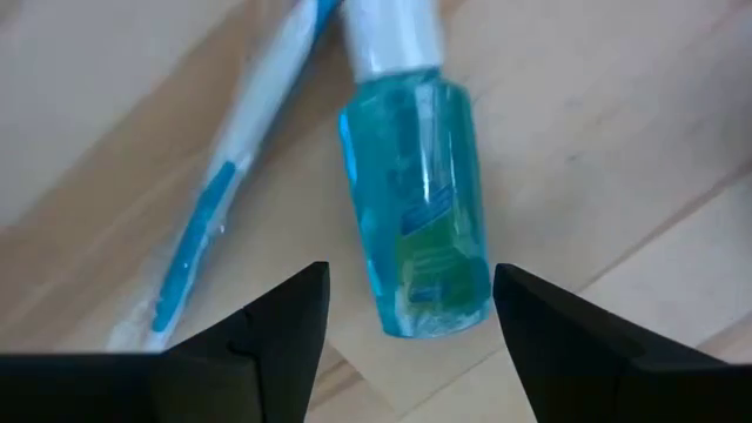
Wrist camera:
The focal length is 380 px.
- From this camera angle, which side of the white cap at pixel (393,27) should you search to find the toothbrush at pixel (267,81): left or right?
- left
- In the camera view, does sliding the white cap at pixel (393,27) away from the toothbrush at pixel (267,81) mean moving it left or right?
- right
